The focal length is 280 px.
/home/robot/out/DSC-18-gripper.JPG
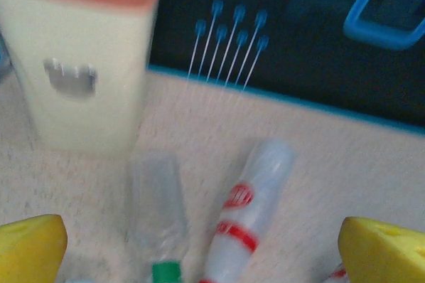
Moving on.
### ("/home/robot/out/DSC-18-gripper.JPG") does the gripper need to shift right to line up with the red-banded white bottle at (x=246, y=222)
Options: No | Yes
Yes

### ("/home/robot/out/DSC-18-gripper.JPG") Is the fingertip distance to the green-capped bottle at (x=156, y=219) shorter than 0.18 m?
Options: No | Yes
No

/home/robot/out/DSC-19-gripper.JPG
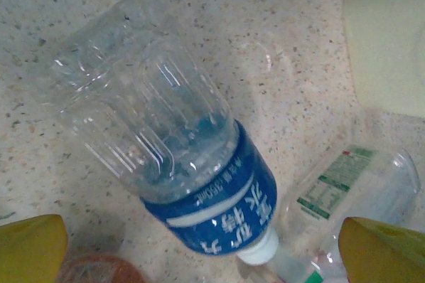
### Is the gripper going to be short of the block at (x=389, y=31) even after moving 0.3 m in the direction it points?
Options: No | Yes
No

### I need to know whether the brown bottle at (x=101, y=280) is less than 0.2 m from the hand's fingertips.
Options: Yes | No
Yes

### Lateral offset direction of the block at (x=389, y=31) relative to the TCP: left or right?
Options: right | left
right

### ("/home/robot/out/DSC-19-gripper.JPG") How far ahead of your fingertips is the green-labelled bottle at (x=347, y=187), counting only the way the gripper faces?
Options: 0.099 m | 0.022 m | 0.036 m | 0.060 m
0.099 m

